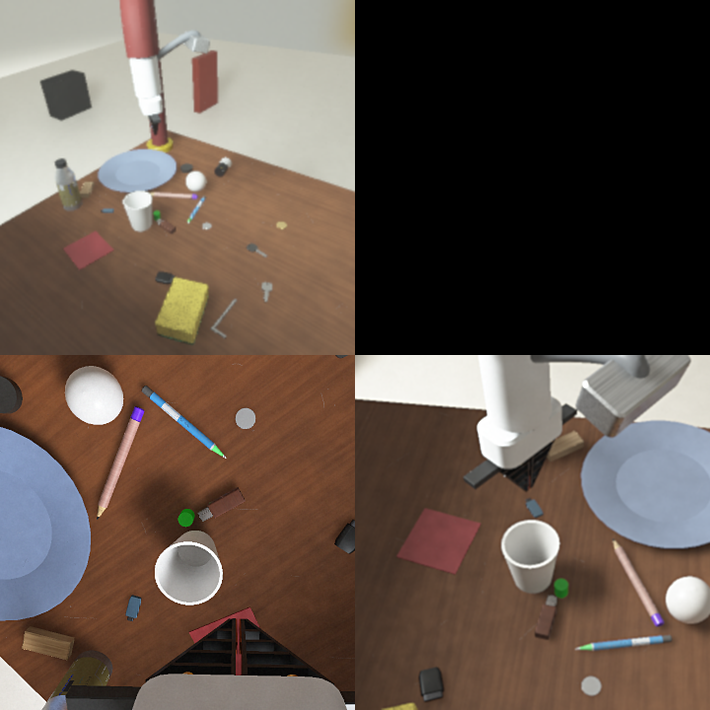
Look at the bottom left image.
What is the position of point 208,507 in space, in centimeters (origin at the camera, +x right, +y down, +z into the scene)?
(3.7, -2.9, 42.0)

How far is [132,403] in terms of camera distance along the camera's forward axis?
41.4cm

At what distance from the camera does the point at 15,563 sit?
48.6 centimetres

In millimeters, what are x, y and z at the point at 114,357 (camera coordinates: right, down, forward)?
(-66, -189, 404)

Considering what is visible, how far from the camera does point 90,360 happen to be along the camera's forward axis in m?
0.41

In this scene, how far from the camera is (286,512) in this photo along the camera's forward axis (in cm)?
42.2

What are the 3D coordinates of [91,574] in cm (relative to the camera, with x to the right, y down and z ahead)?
(-10.8, 5.3, 48.1)

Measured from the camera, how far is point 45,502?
45.6 centimetres

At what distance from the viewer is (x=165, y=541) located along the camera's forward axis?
1.491 ft

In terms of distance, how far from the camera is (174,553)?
43.5 cm

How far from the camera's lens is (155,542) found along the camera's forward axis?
45.7 centimetres

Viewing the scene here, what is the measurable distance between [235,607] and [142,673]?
0.533 ft

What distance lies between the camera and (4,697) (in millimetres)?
1613

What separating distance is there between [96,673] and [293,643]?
258mm
